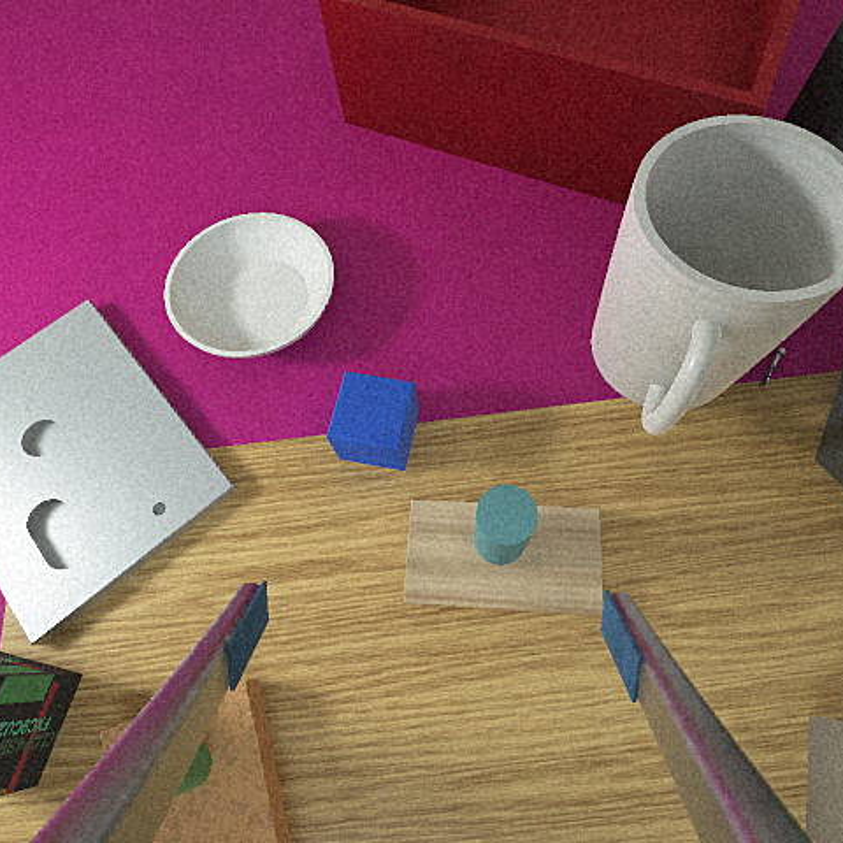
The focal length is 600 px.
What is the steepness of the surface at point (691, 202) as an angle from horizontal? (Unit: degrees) approximately 87 deg
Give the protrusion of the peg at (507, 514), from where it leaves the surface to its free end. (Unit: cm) approximately 5 centimeters
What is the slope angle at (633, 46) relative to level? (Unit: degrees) approximately 0 deg
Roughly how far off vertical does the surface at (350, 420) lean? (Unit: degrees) approximately 90 deg
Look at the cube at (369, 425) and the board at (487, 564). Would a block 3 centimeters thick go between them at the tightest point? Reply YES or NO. NO
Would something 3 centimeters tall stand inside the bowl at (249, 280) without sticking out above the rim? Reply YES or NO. NO
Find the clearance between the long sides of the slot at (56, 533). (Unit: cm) approximately 2 centimeters
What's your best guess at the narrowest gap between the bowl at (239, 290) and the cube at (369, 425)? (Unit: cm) approximately 4 centimeters
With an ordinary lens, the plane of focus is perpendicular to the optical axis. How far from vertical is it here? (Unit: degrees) approximately 68 deg
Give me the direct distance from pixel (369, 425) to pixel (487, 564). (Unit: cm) approximately 9 centimeters
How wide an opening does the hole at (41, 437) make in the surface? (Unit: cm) approximately 2 centimeters
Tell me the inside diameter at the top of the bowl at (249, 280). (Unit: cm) approximately 9 centimeters
